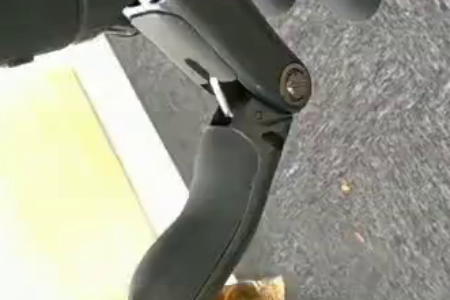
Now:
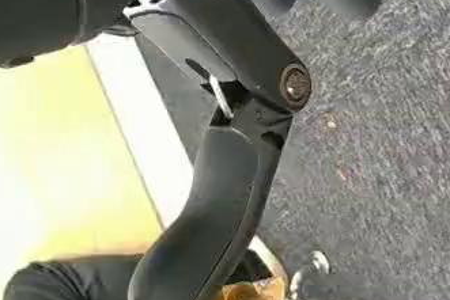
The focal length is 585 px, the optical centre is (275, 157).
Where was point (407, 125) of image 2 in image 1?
[416, 183]
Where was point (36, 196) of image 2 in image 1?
[67, 282]
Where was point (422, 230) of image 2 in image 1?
[443, 285]
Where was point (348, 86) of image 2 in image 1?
[357, 149]
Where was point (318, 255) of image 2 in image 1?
out of view
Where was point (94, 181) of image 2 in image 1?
[122, 263]
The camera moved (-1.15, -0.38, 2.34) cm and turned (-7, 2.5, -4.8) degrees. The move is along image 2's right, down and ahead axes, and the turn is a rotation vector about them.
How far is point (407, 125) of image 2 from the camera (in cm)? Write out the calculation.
Same point in image 1: (416, 183)
Lens distortion: small
Without the rotation = (416, 183) rotated by (7, -2.5, 4.8) degrees = (390, 122)
Shift in x = 390 − 407 = -17 px
Pixels from centre = 390 − 275 = 115 px
Depth = (focal length × move right − pixels from centre × move ahead) ÷ shift = (585 × (-1.15) − 115 × 2.34) ÷ (-17) = (-672.75 − 269.1) ÷ (-17) = -941.85 ÷ (-17) = 55.4 cm
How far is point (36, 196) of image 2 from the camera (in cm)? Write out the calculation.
Same point in image 1: (67, 282)
Lens distortion: small
Without the rotation = (67, 282) rotated by (7, -2.5, 4.8) degrees = (35, 192)
Shift in y = 192 − 196 = -4 px, too small to triangulate
Depth by eye ≈ 88.6 cm
